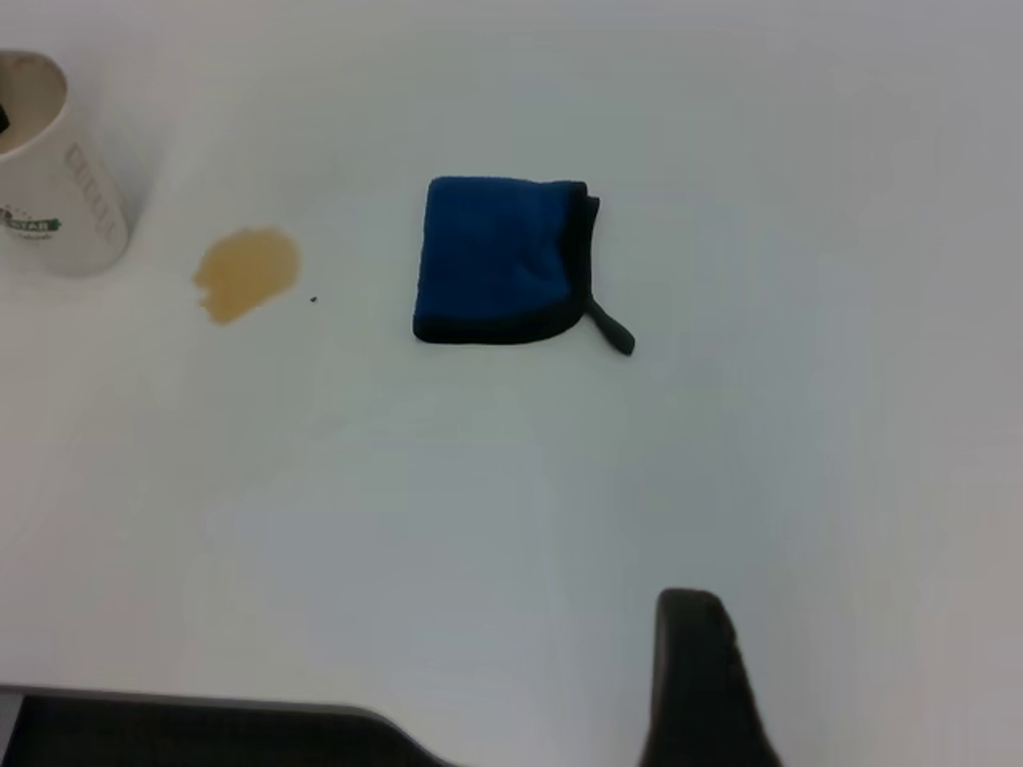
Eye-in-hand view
To drag a cursor across this photo from the stain to the rag, which way would you move the mouse, left or right? Return JSON. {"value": "right"}
After turning this image a quarter turn clockwise, is the cup below or above the stain? Return JSON. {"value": "above"}
If I crop a thin strip at a time from the left side, which of the rag or the cup stays in the picture longer? Return JSON. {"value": "the rag"}
